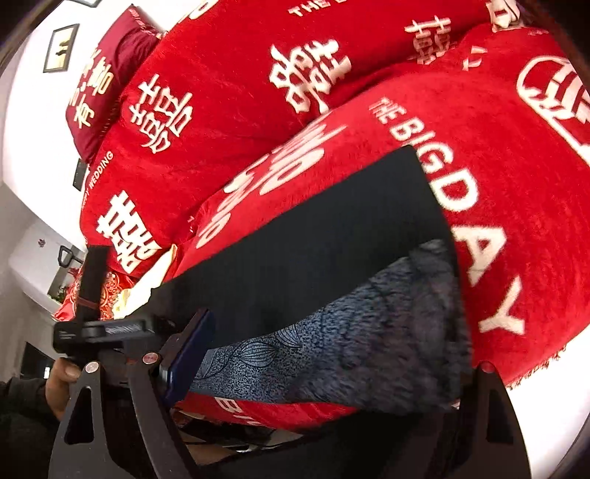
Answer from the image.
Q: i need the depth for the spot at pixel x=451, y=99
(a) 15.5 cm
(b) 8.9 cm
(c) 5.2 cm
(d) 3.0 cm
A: a
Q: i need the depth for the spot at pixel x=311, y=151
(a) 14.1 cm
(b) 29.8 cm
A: b
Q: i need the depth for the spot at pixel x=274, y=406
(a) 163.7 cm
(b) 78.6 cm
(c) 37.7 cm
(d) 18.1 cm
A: d
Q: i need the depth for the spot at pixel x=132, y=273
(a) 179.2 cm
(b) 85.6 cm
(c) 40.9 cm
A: b
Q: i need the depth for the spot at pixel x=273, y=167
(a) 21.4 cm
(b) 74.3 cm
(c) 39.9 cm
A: c
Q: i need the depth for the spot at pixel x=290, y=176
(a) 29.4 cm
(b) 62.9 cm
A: a
